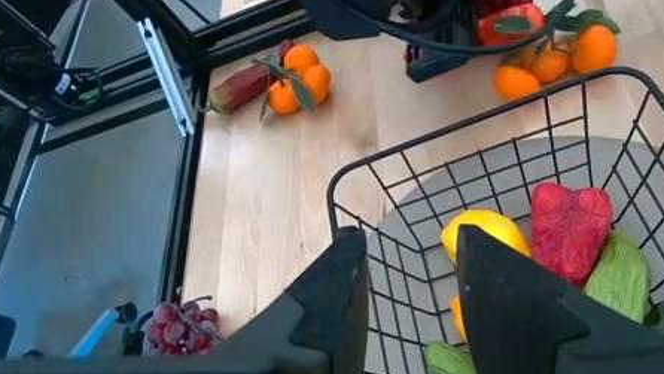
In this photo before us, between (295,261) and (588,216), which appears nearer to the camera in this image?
(588,216)

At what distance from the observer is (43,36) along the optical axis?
2673 millimetres

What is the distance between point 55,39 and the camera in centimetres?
277.9

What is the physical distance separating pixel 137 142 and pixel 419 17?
72.28 inches

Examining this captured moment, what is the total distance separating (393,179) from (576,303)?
41.1cm

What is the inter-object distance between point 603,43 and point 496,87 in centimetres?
10.0

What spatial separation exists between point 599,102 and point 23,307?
2022mm

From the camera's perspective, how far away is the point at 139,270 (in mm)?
1662

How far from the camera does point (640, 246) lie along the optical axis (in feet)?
1.105

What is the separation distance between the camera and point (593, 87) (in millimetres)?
426

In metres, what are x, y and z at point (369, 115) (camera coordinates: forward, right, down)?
(0.525, 0.042, -0.079)

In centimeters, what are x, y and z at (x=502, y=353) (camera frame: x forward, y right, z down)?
(7.8, 2.8, 2.7)

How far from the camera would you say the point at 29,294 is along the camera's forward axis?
1.846 metres

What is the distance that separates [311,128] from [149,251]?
1.307 m

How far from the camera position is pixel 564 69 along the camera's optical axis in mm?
440

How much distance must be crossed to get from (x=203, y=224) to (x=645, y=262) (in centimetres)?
43.3

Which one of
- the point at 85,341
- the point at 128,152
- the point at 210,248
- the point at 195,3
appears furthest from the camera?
the point at 128,152

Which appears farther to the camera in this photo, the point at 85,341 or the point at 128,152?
the point at 128,152

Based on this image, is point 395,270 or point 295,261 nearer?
point 395,270

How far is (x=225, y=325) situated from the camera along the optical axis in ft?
1.579

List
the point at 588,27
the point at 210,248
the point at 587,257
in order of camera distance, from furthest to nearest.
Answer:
the point at 210,248 > the point at 588,27 > the point at 587,257

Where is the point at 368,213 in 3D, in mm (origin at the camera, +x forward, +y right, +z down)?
(469, 36, 26)

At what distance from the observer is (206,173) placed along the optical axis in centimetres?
59.4
